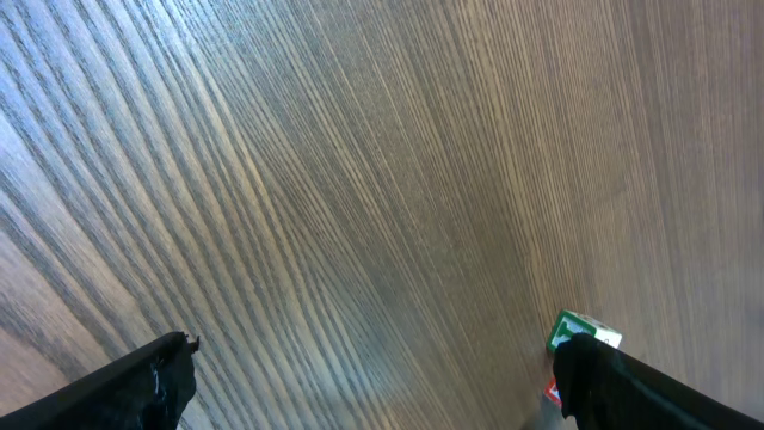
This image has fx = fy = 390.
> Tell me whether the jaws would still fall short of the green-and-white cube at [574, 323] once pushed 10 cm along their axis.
Yes.
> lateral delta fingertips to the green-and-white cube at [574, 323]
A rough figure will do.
13 cm to the right.
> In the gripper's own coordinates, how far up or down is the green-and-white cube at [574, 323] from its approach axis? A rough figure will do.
11 cm down.
